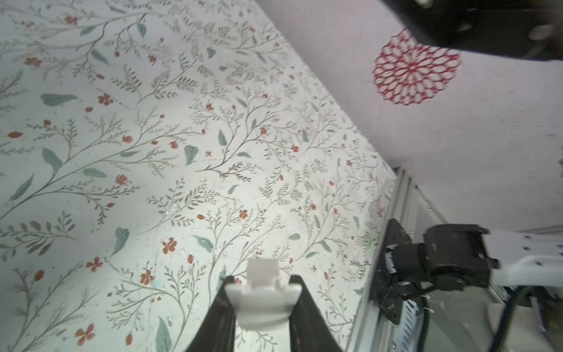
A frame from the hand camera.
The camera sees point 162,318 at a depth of 0.206 m.
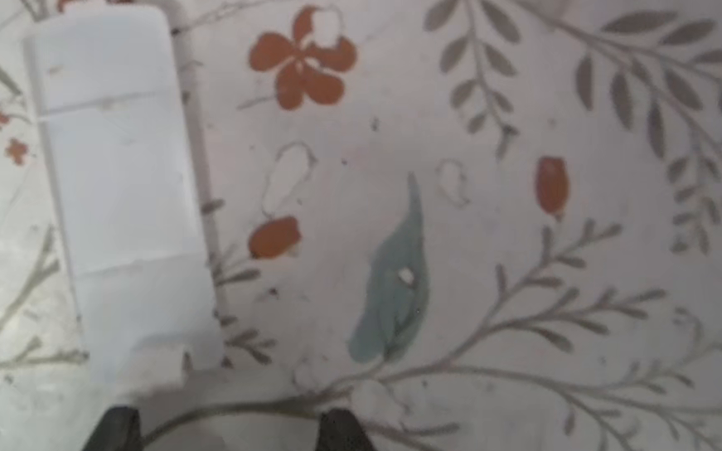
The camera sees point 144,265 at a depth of 0.093 m.
